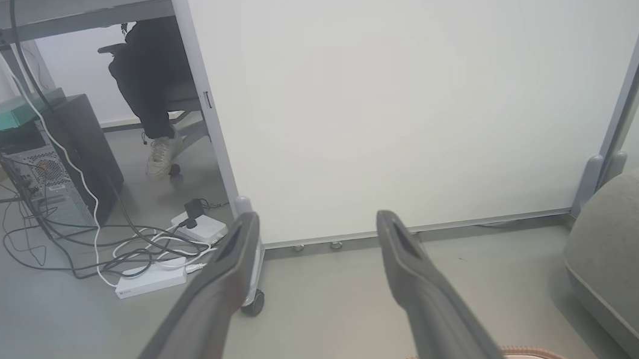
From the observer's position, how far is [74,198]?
108.9 cm

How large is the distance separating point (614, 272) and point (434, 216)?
1.299ft

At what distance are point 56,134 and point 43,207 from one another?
289mm

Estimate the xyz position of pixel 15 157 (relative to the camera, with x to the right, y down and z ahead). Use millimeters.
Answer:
(-1045, -79, 981)

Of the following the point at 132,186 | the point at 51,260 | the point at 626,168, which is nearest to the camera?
the point at 626,168

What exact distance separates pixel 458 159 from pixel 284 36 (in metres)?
0.502

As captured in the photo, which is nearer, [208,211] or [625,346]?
[625,346]

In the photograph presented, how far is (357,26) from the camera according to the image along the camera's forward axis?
59.2 cm

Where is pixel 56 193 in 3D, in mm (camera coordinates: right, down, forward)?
(-973, 52, 1065)

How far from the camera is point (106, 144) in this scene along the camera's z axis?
4.862ft

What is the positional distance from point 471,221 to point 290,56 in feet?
2.165

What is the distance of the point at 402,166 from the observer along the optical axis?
739 millimetres

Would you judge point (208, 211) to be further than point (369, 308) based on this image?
Yes

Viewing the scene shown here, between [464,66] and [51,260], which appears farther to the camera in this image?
[51,260]

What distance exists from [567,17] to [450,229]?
23.75 inches

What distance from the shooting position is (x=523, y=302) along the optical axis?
654mm

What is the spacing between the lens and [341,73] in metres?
0.631

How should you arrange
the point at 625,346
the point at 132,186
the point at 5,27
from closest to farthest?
the point at 625,346 → the point at 5,27 → the point at 132,186

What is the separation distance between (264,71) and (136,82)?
2.856ft

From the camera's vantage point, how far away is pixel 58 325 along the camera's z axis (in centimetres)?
74.3

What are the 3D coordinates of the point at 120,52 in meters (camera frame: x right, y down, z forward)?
(-0.768, -0.491, 1.146)

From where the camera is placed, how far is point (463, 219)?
0.828m

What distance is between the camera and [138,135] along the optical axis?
7.724 feet
